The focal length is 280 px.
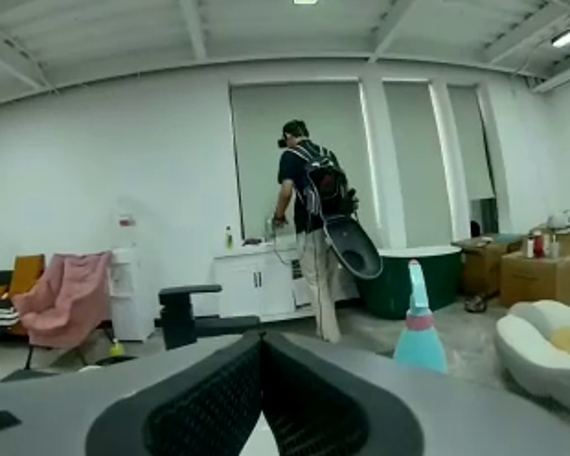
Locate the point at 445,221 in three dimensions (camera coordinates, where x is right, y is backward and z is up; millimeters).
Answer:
(2017, -3267, 50)

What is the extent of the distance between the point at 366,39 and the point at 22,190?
4.36m

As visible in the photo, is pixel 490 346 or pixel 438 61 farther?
pixel 438 61

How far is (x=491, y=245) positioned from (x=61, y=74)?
488.7 cm

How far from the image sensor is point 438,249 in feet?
9.25

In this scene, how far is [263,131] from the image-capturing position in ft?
9.58

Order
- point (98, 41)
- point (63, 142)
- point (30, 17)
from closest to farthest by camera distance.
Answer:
point (30, 17) → point (98, 41) → point (63, 142)

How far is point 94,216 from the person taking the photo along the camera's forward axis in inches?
100.69

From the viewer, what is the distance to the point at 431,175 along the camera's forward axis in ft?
10.54

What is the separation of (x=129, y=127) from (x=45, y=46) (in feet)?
4.11

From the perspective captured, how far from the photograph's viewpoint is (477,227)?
319.5 cm

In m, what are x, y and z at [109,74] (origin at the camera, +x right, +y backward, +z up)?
(-1.860, -2.346, 1.608)

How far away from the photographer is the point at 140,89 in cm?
257.4

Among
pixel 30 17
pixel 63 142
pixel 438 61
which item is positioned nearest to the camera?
pixel 30 17

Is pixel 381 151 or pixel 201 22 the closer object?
pixel 201 22

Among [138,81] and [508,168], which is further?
[508,168]

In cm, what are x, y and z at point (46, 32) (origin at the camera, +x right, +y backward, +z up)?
(-219.5, -166.3, 177.2)

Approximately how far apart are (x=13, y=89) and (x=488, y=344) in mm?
5252

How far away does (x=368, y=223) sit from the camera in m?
3.13

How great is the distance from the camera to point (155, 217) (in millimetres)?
2672

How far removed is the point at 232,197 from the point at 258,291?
1009mm

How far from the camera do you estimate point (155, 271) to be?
2.69m

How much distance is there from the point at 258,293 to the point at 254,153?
58.13 inches
